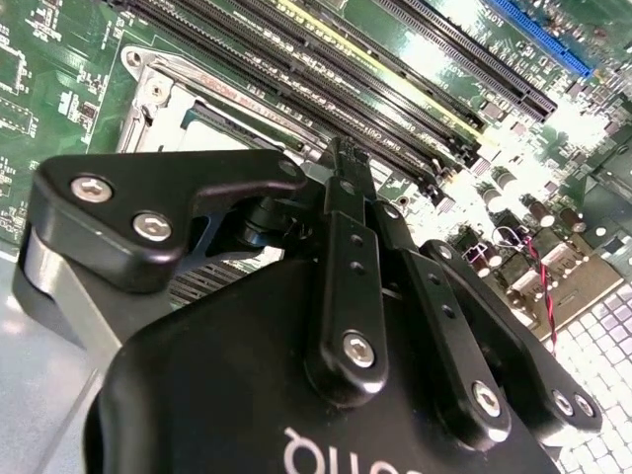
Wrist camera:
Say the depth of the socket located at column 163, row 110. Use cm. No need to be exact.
15 centimeters
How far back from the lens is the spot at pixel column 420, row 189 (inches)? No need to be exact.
7 inches
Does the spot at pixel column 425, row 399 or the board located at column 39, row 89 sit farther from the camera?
the board located at column 39, row 89
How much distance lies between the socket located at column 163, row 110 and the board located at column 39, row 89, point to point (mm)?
53 millimeters
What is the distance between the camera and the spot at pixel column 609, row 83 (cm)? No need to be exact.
15 centimeters
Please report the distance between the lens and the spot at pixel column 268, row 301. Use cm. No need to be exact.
8 centimeters
